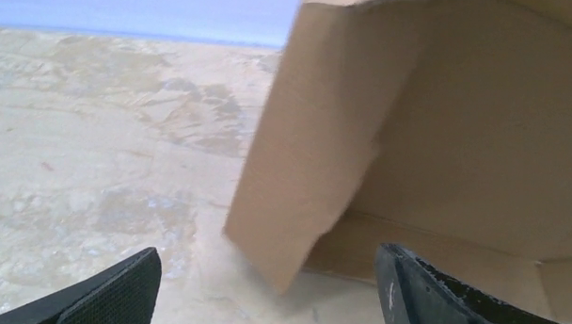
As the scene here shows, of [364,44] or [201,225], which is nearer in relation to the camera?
[364,44]

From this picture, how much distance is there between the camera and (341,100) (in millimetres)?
185

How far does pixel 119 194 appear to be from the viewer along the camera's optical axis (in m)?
0.32

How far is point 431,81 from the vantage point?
23.8 centimetres

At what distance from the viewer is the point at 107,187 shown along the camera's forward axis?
32.2 centimetres

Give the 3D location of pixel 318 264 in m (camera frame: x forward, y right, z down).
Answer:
(0.301, 0.025, 0.077)

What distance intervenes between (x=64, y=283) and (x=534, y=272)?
37.6 cm

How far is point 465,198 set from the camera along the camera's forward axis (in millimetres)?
301

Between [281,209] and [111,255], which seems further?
[111,255]

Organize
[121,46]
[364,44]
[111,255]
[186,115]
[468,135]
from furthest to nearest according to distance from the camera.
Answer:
[121,46] → [186,115] → [111,255] → [468,135] → [364,44]

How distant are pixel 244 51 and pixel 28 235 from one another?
0.30 m

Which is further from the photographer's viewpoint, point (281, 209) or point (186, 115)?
point (186, 115)

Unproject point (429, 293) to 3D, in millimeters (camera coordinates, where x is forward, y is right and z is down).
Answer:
(100, 37, 33)

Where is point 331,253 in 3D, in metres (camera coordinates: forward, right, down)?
(0.305, 0.035, 0.070)

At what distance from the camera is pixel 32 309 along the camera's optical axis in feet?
0.28

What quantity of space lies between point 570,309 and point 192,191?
0.33 m

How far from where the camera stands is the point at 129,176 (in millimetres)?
334

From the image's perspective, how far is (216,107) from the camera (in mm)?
411

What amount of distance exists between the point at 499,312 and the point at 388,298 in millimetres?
51

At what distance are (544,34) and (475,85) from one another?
0.137 ft

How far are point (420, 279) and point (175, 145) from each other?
0.962 feet

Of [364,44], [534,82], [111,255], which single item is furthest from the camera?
[111,255]

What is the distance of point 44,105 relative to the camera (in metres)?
0.37
